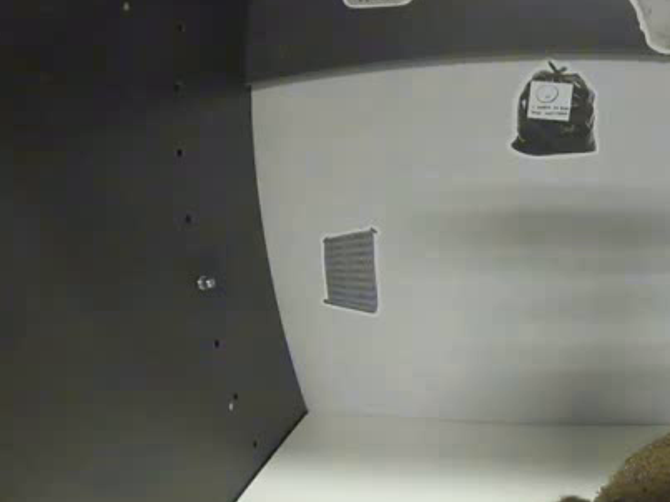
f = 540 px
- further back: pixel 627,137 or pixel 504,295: pixel 504,295
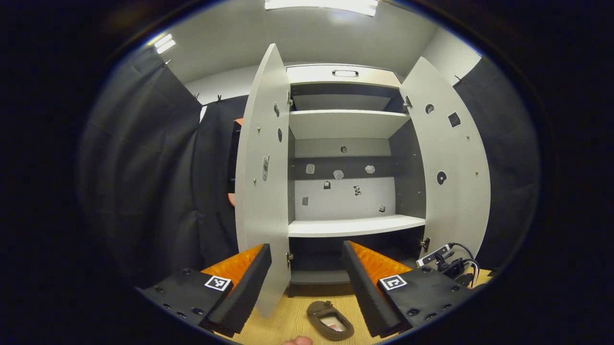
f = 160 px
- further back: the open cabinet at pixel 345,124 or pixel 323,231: the open cabinet at pixel 345,124
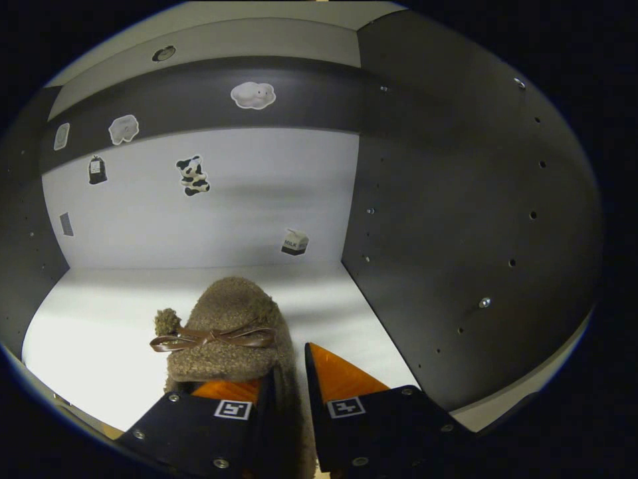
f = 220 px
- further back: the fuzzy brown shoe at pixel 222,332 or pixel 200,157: pixel 200,157
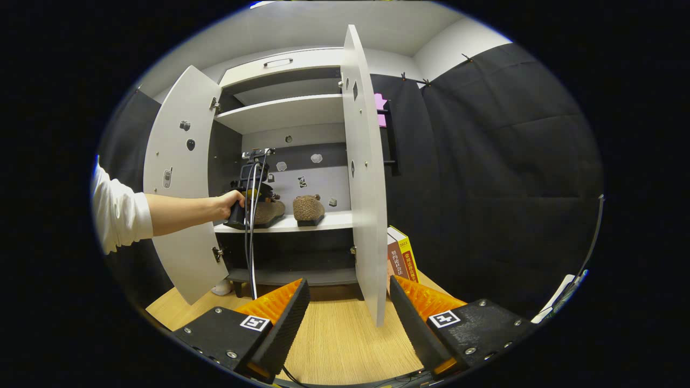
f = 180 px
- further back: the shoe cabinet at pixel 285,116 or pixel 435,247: pixel 435,247
